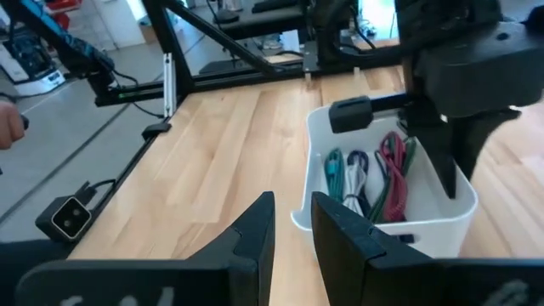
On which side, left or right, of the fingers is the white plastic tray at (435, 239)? Right!
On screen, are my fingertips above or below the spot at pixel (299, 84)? The fingertips appear below the spot at pixel (299, 84) in the photo.
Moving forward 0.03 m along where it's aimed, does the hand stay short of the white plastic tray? yep
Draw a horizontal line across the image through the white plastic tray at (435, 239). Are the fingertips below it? Nope.
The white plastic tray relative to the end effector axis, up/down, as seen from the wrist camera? That's 0.072 m down, gripper frame.
